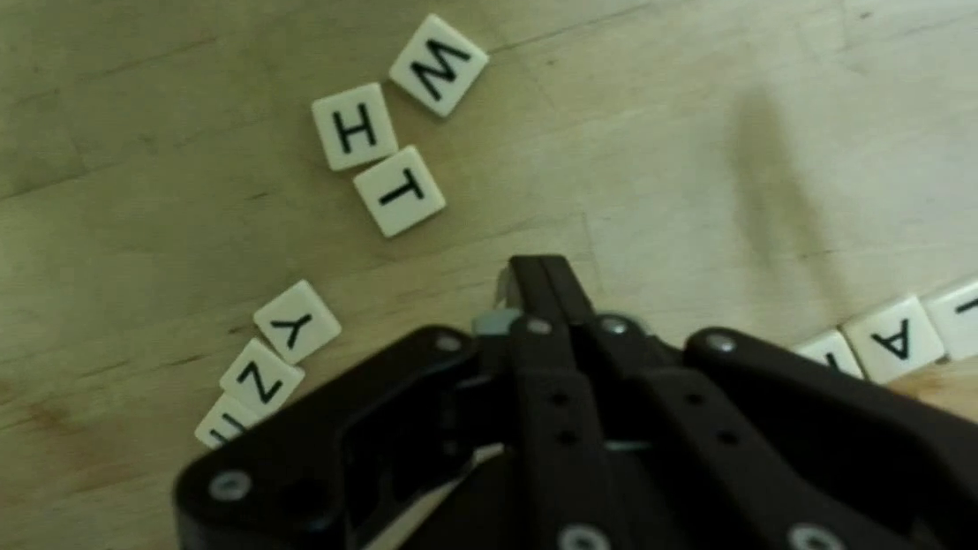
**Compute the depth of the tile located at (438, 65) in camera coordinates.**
16.2 centimetres

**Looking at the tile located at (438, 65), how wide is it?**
1.9 centimetres

